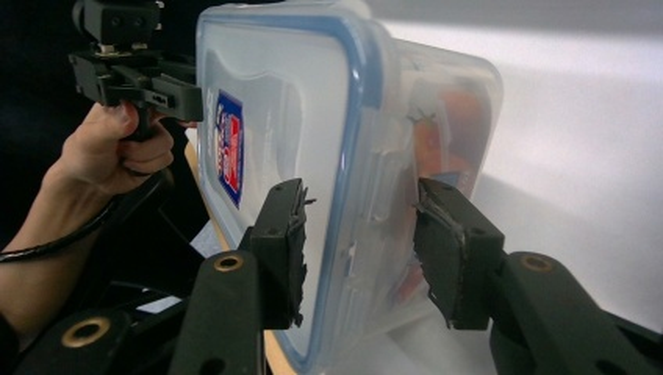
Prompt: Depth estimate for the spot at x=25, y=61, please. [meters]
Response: Measured from the camera, the spot at x=25, y=61 is 0.913 meters away.

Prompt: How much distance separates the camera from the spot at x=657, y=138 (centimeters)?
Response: The z-distance from the camera to the spot at x=657, y=138 is 13.2 centimeters.

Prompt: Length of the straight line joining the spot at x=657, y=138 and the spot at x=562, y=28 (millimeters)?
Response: In the real scene, the spot at x=657, y=138 and the spot at x=562, y=28 are separated by 83 millimeters, point to point.

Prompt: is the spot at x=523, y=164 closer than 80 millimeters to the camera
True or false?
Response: false

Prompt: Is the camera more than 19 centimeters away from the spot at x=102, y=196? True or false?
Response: true

